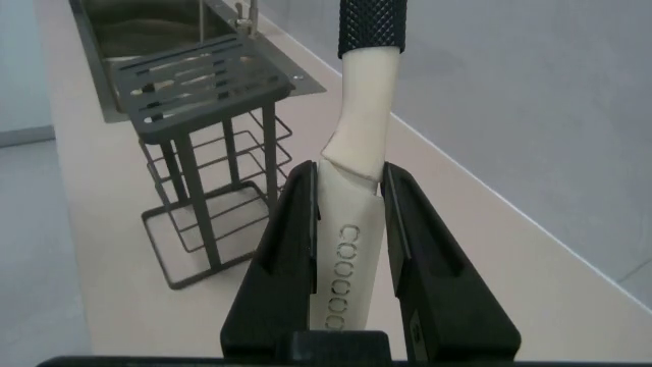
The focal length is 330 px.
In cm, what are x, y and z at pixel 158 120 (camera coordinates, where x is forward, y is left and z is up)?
(24.2, 12.0, 4.5)

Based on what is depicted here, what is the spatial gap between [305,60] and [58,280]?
1160mm

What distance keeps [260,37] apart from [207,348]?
0.890 meters

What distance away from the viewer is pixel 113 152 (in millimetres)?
520

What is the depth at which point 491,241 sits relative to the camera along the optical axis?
49.7 cm

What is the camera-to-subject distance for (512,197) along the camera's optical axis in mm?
536

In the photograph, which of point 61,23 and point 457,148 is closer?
point 457,148

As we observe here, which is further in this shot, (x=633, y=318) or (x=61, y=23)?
(x=61, y=23)

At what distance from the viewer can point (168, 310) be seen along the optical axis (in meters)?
0.348

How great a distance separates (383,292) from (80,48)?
33.84 inches

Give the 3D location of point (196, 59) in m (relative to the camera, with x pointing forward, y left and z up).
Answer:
(0.301, 0.115, 0.111)

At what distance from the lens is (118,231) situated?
1.350ft

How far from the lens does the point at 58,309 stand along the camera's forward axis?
1108 mm

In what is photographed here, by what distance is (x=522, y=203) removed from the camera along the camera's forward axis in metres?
0.525

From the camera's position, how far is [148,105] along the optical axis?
0.252 meters

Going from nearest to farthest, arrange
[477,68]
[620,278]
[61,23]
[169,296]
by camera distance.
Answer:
[169,296] < [620,278] < [477,68] < [61,23]

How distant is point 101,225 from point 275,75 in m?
0.303

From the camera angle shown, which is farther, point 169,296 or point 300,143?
point 300,143

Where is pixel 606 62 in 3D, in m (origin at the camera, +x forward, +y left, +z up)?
(0.397, -0.337, 0.144)

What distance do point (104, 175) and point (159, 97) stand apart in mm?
295

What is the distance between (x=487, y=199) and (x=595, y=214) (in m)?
0.146

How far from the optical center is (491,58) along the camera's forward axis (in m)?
0.510

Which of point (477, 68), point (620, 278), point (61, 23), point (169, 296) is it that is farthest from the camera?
point (61, 23)
